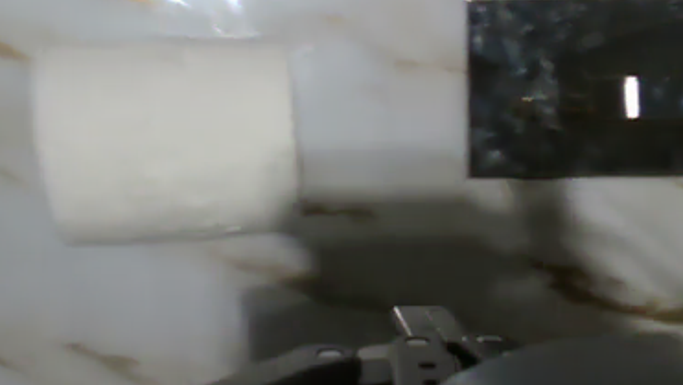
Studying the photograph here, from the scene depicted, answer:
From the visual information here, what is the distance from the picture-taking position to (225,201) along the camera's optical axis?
0.359m

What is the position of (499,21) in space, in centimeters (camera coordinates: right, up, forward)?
(8.3, 9.0, 44.0)

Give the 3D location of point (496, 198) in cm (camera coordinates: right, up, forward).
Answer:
(8.4, -0.3, 46.0)

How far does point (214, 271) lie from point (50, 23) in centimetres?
15.7

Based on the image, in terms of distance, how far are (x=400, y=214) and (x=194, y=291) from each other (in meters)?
0.120

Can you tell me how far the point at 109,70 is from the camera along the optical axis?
13.71 inches

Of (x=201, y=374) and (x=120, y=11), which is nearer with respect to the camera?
(x=120, y=11)

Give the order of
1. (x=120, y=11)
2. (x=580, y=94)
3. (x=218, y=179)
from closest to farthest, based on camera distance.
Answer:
(x=218, y=179) → (x=120, y=11) → (x=580, y=94)

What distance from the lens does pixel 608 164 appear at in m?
0.458

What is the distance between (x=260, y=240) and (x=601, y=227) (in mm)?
187

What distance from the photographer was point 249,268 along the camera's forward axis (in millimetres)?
452

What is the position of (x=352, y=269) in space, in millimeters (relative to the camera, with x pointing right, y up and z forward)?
(6, -42, 459)

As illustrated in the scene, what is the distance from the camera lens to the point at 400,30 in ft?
1.439

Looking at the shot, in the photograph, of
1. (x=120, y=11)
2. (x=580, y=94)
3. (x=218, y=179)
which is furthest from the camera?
(x=580, y=94)

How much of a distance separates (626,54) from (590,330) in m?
0.153

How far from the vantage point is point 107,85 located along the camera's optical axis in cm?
34.6

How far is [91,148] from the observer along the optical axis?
1.129 feet

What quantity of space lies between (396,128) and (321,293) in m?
0.100

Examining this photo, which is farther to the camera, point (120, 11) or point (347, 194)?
point (347, 194)

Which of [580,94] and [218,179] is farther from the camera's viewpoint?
[580,94]

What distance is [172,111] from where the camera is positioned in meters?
0.347

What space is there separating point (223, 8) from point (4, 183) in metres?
0.148

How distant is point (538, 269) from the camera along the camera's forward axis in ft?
1.538
